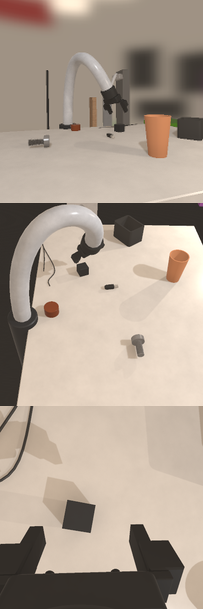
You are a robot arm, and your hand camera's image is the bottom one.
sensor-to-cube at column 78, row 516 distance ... 19.8 centimeters
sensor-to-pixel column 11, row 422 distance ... 22.0 centimeters
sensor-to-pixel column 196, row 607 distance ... 25.9 centimeters
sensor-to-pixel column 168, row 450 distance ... 25.9 centimeters
